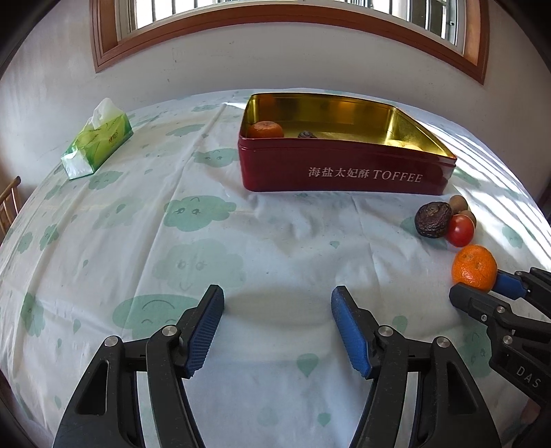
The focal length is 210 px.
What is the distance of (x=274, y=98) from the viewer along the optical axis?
0.885 feet

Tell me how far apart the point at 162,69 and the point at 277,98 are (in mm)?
571

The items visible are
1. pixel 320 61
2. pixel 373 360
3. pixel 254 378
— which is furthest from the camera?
pixel 320 61

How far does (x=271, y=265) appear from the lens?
0.140m

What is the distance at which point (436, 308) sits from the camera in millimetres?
112

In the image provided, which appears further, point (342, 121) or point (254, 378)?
point (342, 121)

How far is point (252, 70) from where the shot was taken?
518mm

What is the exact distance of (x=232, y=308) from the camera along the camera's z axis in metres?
0.120

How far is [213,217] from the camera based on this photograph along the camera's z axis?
169mm

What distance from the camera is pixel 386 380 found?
0.048 metres

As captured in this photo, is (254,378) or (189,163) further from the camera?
(189,163)

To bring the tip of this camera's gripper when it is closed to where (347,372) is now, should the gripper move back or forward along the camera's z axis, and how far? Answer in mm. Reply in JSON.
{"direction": "back", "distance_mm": 37}

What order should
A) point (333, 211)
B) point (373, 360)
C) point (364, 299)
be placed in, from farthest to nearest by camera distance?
point (333, 211), point (364, 299), point (373, 360)

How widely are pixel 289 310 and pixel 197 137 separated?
10.75 inches

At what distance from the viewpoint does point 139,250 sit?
0.148 meters

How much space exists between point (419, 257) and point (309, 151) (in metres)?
0.124

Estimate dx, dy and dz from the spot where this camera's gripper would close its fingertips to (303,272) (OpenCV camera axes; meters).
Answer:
(0.018, -0.009, 0.006)

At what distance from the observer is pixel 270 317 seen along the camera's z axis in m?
0.117

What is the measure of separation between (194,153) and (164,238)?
135mm

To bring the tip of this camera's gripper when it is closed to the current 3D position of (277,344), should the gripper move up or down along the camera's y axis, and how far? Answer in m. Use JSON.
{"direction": "down", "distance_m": 0.027}

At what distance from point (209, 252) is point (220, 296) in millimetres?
42

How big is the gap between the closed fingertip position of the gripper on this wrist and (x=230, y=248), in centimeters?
4.5

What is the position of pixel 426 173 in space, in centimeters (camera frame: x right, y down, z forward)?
(15.4, -6.1, 17.2)

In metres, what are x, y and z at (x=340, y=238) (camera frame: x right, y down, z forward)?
(0.048, 0.004, 0.154)

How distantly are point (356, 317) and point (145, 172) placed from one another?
10.64 inches

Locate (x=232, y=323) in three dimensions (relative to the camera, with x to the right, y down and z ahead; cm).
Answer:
(-2.6, 5.3, 11.5)
